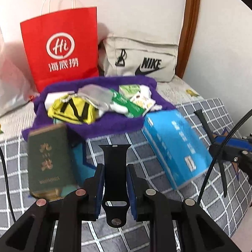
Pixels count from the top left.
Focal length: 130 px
Operator: Say the depth of the short black watch strap at (115, 167). [centimeters] A rough figure will do.
Robot: 12 cm.
Operator: Estimate the camera's range to pixel (220, 133). [centimeters] A rough figure will do.
Robot: 34 cm.
Operator: how much deeper in the frame is pixel (140, 233) than pixel (100, 201)
[centimeters] A rough figure will do.
Robot: 8 cm.
